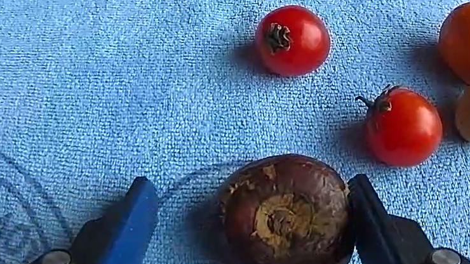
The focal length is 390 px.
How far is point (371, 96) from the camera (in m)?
0.15
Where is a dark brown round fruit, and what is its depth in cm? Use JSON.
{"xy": [284, 214], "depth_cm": 9.7}
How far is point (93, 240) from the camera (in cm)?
8.1
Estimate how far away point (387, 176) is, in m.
0.13
